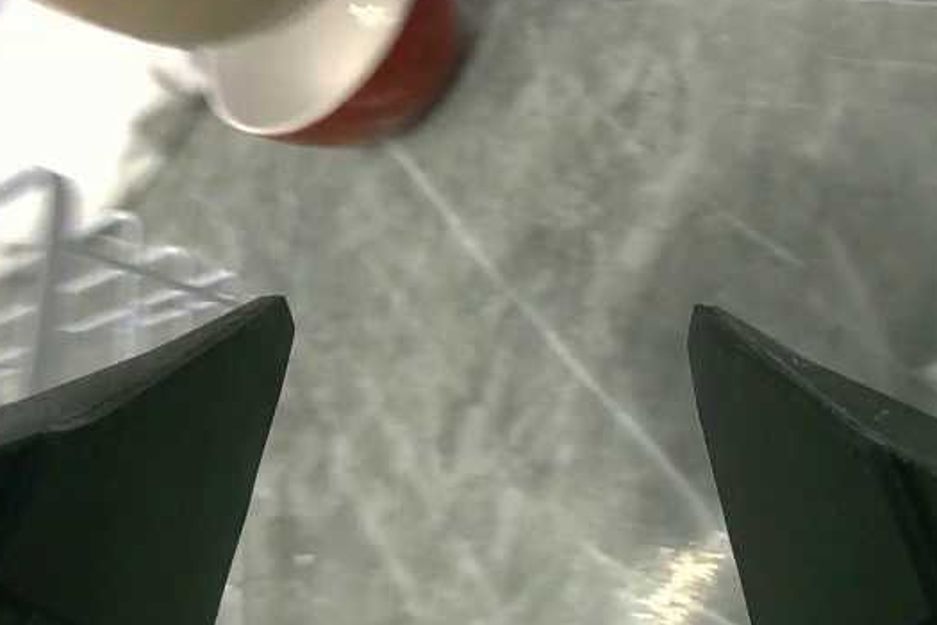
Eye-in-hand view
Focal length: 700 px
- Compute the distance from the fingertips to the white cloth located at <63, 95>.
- Around 397 millimeters.
